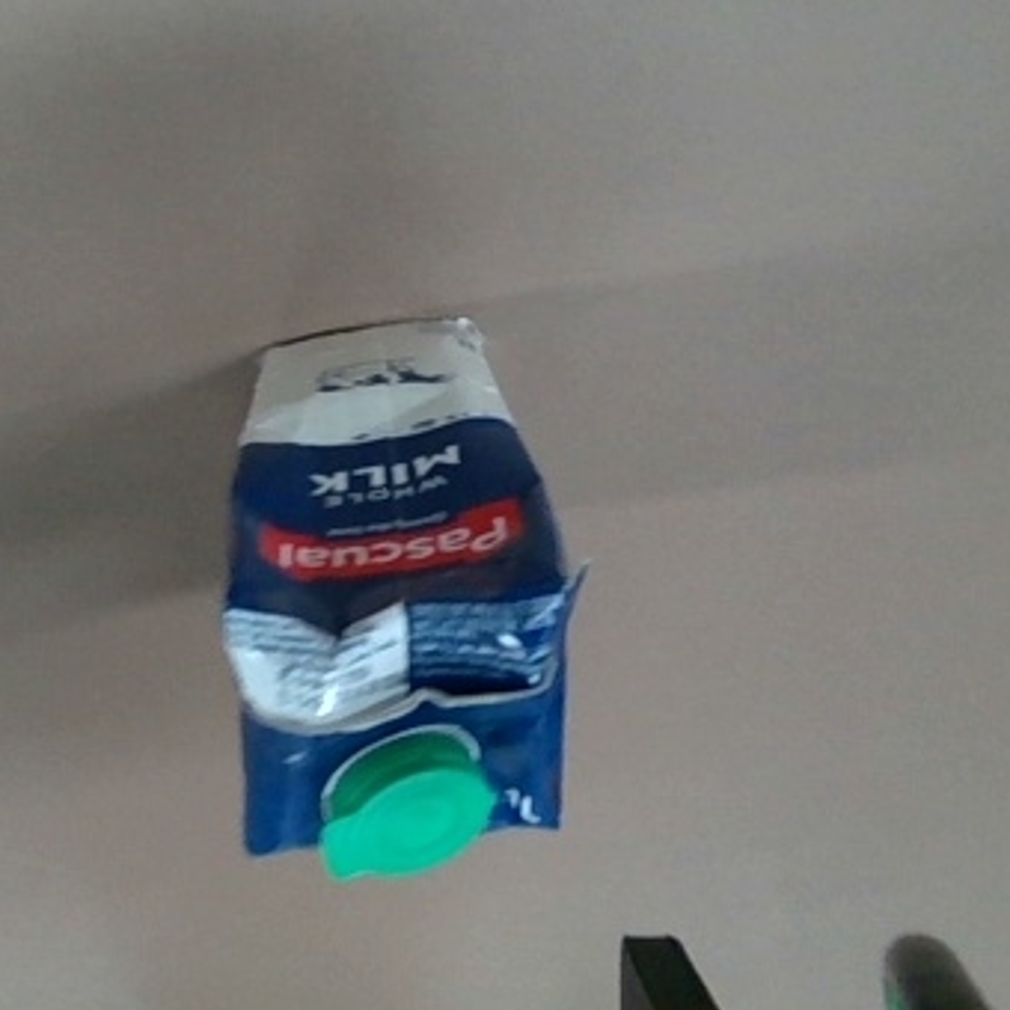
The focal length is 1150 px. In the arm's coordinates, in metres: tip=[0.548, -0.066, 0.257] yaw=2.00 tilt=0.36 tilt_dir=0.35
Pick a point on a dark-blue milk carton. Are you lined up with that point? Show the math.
Dark-blue milk carton: at (399, 595)
Spot straight below the gripper: (305, 718)
Offset right in the picture: about 0.018 m
Offset up in the picture: about 0.019 m
Picture right, in the arm's axes = (cos(yaw), sin(yaw)) = (cos(2.00), sin(2.00)) = (-0.416, 0.909)
Picture up, in the arm's axes = (-sin(yaw), cos(yaw)) = (-0.909, -0.416)
Move = offset right * picture right + offset up * picture up = 0.018 * (-0.416, 0.909) + 0.019 * (-0.909, -0.416) = (-0.025, 0.008) m
Target = tip + move = (0.548, -0.066) + (-0.025, 0.008) = (0.523, -0.058) m
Length of the move = sqrt((-0.025)^2 + 0.008^2) = 0.026 m
Lined up (within 0.02 m)? 0.026 >= 0.02, so no
